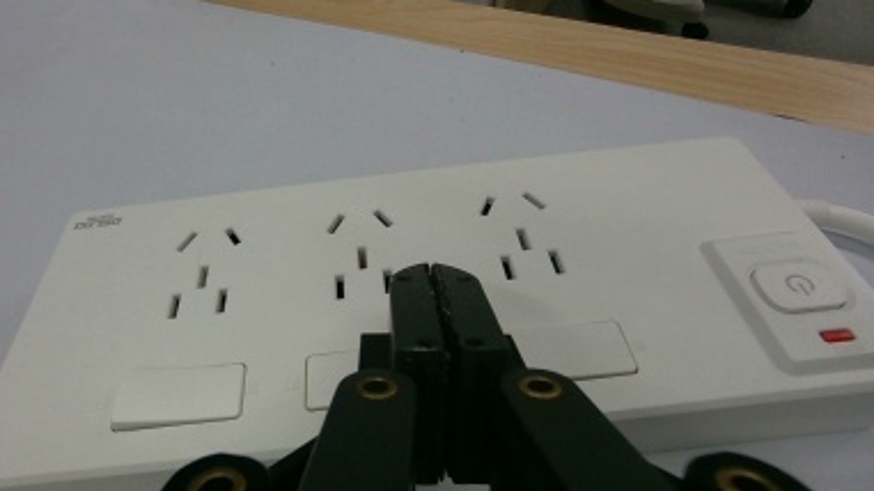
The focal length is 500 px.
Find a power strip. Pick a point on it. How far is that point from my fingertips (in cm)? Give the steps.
Where the fingertips would meet: at (426, 304), depth ≈ 11.2 cm
Power strip: at (248, 301), depth ≈ 12.9 cm
Ahead = object depth − fingertip depth = 12.9 − 11.2 = 1.7 cm
Right of the fingertips ≈ -4.4 cm
Down from the fingertips ≈ 0.0 cm
Distance = √(ahead² + right² + down²) = √(1.7² + (-4.4)² + 0.0²) = 4.7 cm
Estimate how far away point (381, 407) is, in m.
0.067
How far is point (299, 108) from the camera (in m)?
0.230
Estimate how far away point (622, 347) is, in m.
0.112
